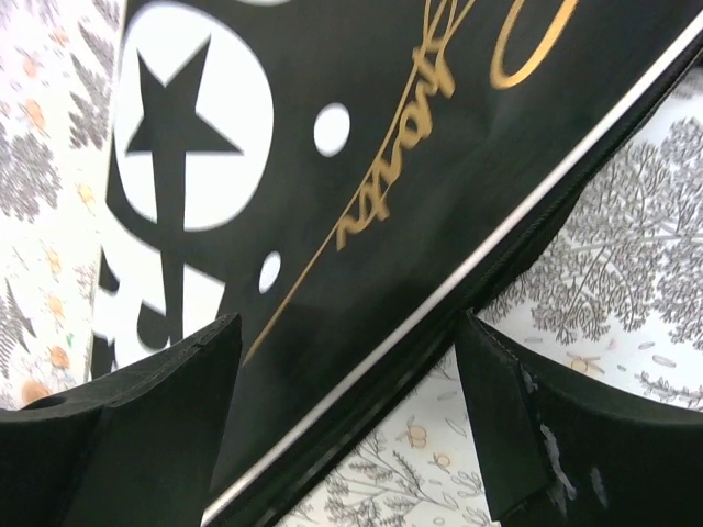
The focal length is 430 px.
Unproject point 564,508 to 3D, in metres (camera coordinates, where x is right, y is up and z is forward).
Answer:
(0.037, -0.042, 0.074)

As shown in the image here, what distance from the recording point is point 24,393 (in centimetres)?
34.8

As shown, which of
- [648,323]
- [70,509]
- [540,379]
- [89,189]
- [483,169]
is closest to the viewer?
[70,509]

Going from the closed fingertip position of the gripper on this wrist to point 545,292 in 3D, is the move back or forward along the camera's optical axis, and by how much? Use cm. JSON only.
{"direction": "forward", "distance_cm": 4.4}

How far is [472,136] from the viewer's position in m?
0.160

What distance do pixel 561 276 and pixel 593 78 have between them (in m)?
0.082

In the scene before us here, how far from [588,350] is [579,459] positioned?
14.4 centimetres

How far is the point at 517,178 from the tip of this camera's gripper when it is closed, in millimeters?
81

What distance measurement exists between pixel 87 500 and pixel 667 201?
0.671 feet

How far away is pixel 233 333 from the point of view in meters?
0.138

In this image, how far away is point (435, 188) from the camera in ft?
0.554

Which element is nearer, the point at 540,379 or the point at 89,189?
the point at 540,379

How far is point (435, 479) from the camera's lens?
238 mm

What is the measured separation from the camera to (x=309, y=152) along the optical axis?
184mm

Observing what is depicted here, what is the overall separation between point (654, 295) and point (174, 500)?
19.0 cm

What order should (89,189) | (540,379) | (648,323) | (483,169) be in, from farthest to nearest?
(89,189) > (648,323) > (483,169) > (540,379)

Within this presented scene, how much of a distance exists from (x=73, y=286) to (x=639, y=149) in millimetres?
337

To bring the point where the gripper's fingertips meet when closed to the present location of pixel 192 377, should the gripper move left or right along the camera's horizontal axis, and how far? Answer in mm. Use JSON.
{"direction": "left", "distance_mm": 37}

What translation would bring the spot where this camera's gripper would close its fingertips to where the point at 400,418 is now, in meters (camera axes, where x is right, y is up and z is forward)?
(0.028, -0.063, 0.086)

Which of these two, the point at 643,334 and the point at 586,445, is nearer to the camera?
the point at 586,445

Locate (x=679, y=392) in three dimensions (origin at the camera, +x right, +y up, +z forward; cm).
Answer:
(14.2, -5.4, 18.5)

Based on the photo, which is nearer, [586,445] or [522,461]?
[586,445]

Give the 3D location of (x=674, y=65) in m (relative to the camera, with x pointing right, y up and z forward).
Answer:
(0.107, 0.067, 0.141)

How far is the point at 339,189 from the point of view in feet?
0.603

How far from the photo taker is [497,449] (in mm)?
106

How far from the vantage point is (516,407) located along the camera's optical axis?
3.69 inches
